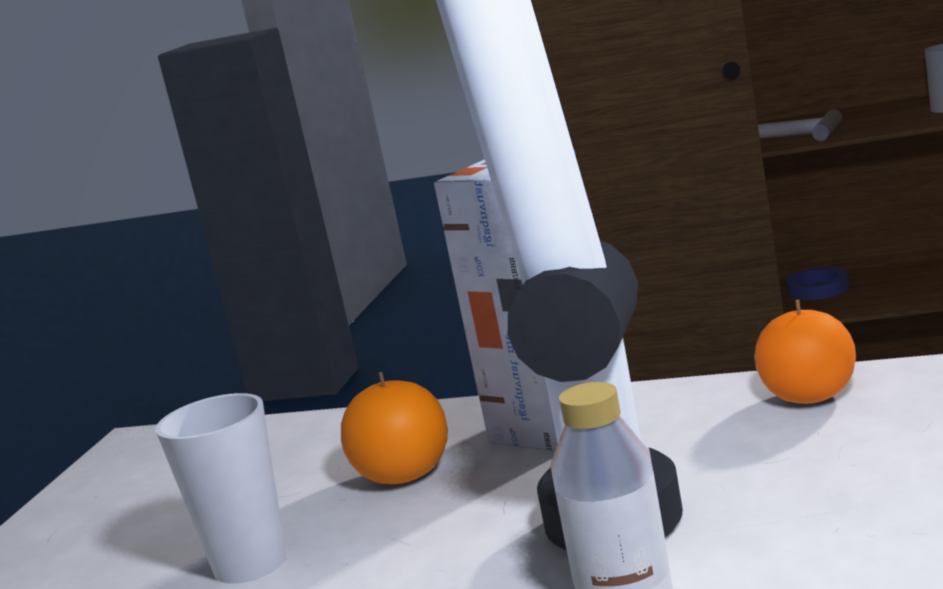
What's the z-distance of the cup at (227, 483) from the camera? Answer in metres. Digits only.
0.8
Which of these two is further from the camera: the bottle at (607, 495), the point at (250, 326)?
point at (250, 326)
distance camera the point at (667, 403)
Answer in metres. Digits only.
1.0
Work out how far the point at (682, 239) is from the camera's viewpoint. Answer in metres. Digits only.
2.2
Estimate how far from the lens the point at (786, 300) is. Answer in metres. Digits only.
2.4
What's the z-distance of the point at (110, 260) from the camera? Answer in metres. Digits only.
5.3
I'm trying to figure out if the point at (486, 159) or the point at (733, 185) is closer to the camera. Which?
point at (486, 159)
